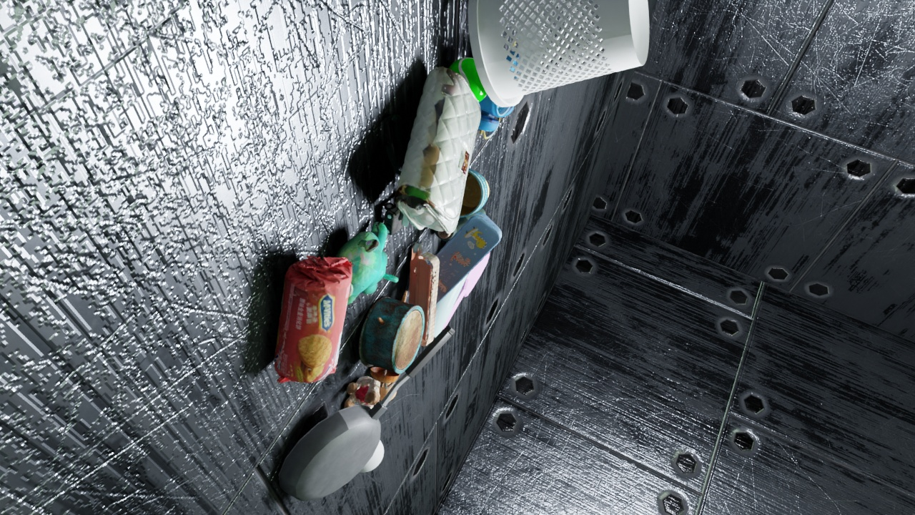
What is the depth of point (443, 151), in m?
0.840
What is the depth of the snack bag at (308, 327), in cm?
76.6
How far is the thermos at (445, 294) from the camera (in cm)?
127.1
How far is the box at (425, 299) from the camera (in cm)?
113.0
